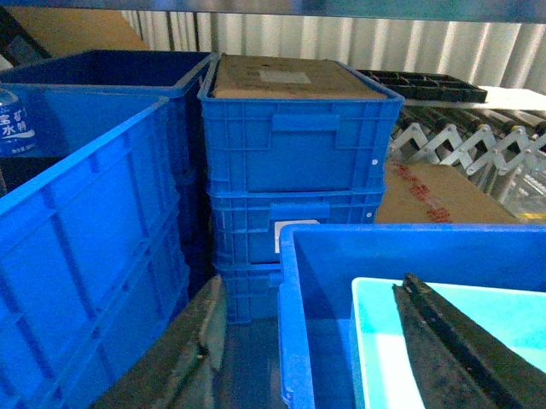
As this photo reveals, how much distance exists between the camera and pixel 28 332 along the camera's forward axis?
0.25 metres

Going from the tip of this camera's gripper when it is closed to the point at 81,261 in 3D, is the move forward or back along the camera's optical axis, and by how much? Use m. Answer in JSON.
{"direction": "forward", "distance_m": 0.209}

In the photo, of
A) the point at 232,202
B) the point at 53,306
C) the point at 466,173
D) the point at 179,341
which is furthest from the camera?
the point at 466,173

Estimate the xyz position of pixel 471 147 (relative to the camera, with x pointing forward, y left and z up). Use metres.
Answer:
(1.068, -0.586, 0.202)

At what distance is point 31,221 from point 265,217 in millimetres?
385

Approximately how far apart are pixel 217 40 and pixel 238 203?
1082 mm

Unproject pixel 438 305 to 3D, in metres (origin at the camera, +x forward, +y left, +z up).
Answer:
(0.082, -0.037, -0.022)

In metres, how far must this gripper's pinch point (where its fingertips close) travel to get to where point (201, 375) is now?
0.04

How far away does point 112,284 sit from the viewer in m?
0.37

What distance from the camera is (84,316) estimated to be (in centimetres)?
32.0

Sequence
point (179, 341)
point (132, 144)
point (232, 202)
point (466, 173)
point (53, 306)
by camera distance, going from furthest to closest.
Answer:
point (466, 173)
point (232, 202)
point (132, 144)
point (53, 306)
point (179, 341)

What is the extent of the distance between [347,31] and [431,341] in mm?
1581

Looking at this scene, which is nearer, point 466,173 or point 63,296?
point 63,296

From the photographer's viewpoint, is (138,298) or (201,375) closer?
(201,375)

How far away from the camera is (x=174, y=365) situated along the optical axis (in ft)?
0.23

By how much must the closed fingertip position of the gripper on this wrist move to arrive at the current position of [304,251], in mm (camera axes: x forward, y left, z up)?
(369, -23, -30)

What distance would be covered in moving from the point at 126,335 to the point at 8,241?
0.716 ft

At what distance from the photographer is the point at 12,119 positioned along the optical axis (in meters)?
0.51

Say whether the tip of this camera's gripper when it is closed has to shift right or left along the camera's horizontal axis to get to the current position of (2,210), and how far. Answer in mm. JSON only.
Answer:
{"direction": "left", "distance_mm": 186}

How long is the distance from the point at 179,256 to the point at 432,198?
2.119 ft

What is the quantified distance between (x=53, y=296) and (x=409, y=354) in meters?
0.29

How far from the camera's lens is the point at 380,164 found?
59.5cm

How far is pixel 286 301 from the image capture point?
0.35m

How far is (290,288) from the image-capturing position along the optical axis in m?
0.36

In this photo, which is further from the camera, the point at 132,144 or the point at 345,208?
the point at 345,208

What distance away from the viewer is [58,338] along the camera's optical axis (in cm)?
28.5

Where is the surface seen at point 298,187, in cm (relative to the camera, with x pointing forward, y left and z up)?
(58.8, -2.8, 4.2)
